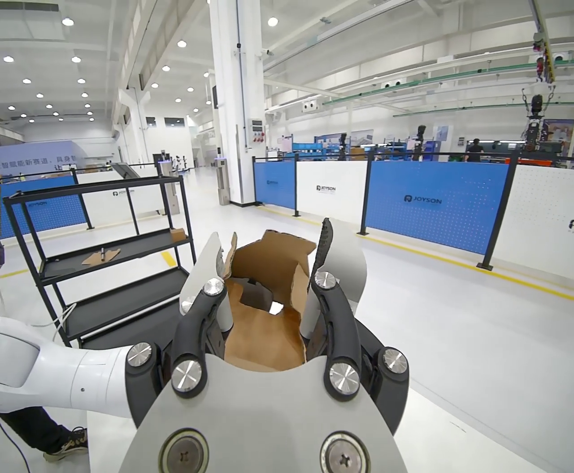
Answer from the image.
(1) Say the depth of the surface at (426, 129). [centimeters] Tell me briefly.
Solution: The distance between the lens and the surface at (426, 129) is 466.4 cm.
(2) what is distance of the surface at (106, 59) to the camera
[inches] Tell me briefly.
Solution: From the viewpoint of this photo, the surface at (106, 59) is 202.2 in away.
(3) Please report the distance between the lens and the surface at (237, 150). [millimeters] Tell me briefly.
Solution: The camera sees the surface at (237, 150) at a depth of 4250 mm.
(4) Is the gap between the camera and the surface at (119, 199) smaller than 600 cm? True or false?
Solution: True.
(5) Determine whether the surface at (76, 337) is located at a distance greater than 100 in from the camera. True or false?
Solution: False.
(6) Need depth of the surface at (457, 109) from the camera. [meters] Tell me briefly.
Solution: Measured from the camera, the surface at (457, 109) is 4.151 m away.
